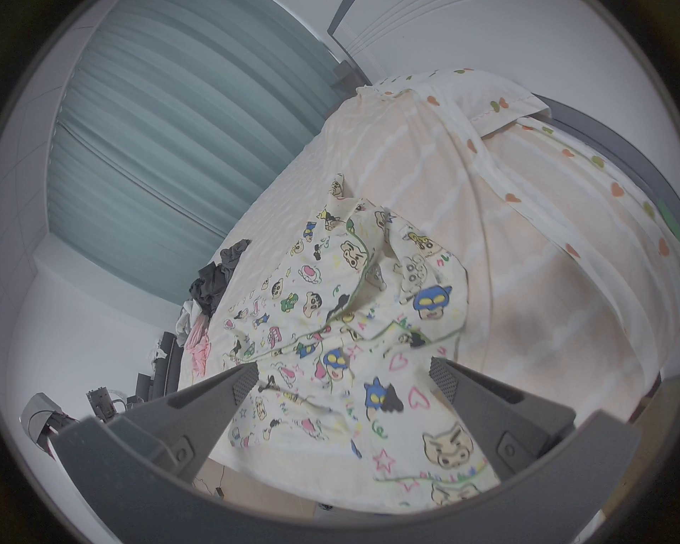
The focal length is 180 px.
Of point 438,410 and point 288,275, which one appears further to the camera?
point 288,275

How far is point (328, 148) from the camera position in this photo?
526 mm

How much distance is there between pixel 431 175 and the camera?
21.7 cm

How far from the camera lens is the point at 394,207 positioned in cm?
26.2

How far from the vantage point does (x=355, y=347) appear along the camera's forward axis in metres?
0.23

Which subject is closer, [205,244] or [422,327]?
[422,327]

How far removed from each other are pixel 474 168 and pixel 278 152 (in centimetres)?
145.8

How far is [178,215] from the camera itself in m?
1.33

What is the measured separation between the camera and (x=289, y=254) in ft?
1.42

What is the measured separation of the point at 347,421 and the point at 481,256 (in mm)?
249

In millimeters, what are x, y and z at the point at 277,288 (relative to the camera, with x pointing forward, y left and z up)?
(430, 150, -41)

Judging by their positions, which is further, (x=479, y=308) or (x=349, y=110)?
(x=349, y=110)

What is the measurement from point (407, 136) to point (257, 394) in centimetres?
55.2

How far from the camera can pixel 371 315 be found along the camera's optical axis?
230 mm

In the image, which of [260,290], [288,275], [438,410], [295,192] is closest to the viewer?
[438,410]

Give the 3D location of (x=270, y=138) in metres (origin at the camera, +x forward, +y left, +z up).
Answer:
(1.144, 0.525, 1.001)

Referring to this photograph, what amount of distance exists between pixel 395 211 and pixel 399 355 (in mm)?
198

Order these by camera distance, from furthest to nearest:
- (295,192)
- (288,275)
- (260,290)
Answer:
(295,192) → (260,290) → (288,275)

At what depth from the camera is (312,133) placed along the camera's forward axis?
1.24 m

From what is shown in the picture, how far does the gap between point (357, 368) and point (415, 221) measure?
20.5 centimetres

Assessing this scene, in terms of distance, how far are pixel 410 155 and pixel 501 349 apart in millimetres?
281

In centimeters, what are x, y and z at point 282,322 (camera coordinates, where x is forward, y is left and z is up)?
(35.2, 11.5, -10.1)

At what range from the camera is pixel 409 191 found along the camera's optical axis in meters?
0.24
